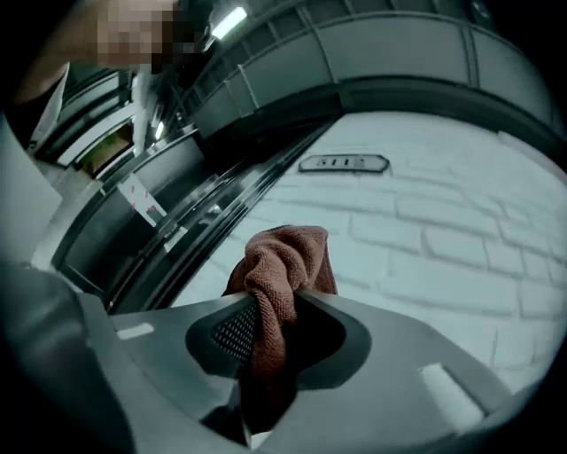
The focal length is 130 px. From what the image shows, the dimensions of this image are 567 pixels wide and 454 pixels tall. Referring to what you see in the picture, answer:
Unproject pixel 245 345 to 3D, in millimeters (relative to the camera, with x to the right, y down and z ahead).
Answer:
(-28, 92, 79)

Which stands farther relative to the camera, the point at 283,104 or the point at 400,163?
the point at 283,104

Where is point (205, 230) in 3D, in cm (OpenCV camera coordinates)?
(-16.3, 1.2, 26.1)

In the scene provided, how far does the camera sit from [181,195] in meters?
1.608

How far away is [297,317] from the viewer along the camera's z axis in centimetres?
9.5

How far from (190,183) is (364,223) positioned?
219.0 cm

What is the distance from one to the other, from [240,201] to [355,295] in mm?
299

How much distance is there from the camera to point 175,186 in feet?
5.020

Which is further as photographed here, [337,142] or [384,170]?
[337,142]

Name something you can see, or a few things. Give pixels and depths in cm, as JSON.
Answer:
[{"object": "cloth", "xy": [281, 266], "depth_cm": 10.5}]

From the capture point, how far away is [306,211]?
265mm

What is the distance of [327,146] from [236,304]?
0.594 meters

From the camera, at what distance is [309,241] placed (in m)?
0.123

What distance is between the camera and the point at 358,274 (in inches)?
6.06

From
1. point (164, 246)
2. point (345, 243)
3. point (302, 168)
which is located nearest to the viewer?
point (345, 243)

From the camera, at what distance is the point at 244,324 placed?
3.10 inches

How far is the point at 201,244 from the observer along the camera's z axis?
251mm

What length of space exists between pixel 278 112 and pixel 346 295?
2301mm
